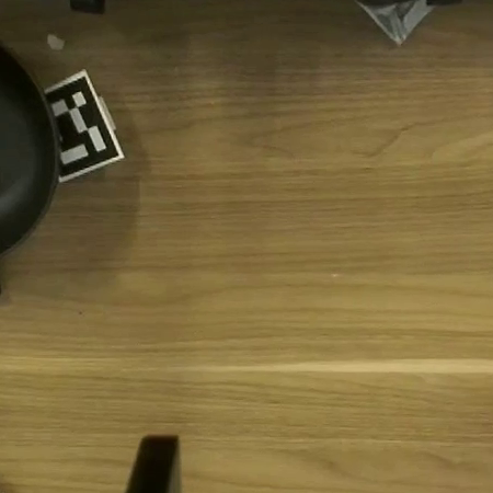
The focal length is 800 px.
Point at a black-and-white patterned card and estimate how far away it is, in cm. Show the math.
Pixel: (90, 146)
Endpoints: (64, 80), (93, 170)
Size in the image = √((93 − 64)² + (170 − 80)²) = 95 px
True size ≈ 6.9 cm
Depth = focal length × true size ÷ size in the image = 800 × 6.9 ÷ 95 = 58.1 cm
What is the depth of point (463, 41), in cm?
59.3
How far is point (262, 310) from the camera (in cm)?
67.1
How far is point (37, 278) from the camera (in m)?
0.67
